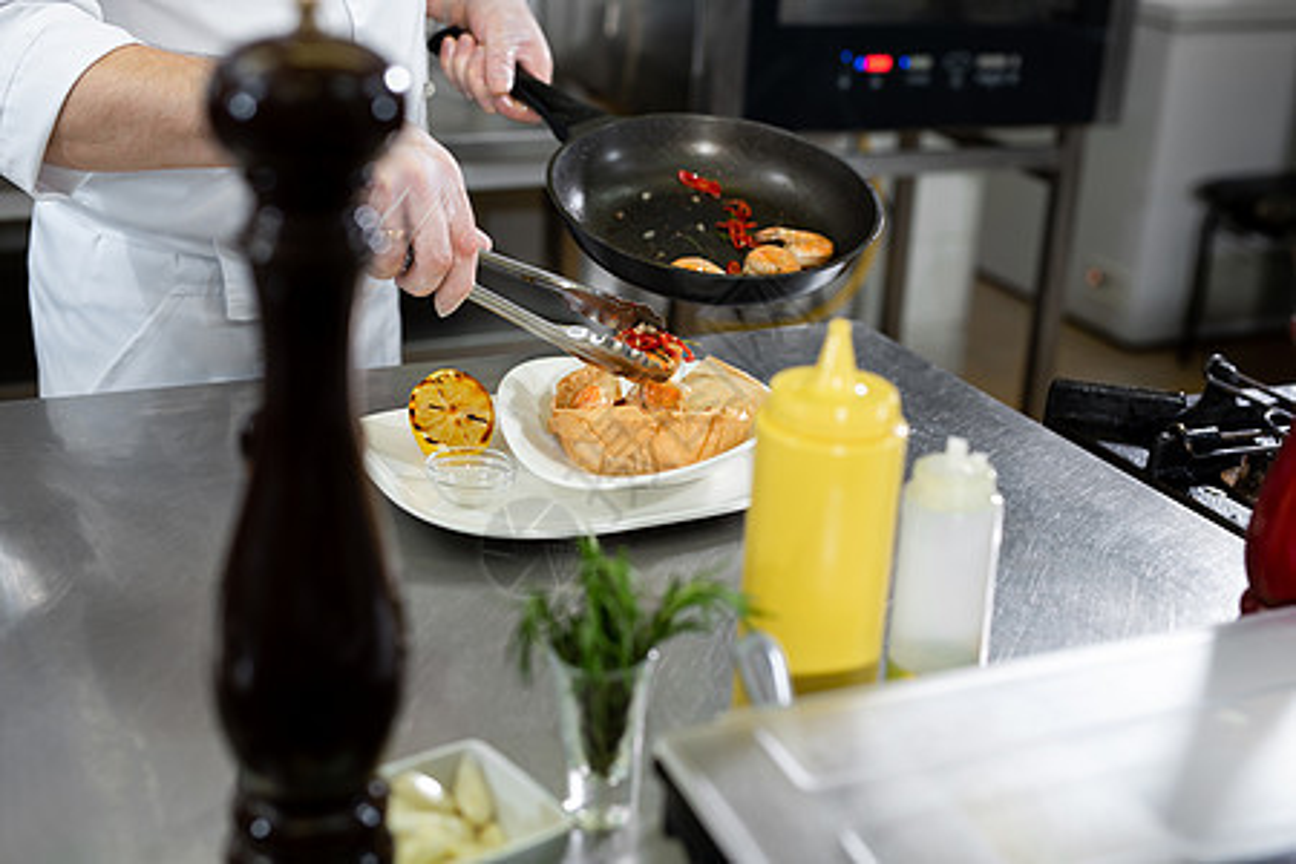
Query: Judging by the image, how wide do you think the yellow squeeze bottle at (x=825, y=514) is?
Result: approx. 0.3ft
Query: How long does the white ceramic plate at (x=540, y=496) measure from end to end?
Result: approx. 0.9ft
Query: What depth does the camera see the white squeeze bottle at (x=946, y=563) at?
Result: approx. 4.5ft
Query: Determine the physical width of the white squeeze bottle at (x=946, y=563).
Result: approx. 0.2ft
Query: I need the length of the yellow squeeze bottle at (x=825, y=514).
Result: approx. 0.7ft
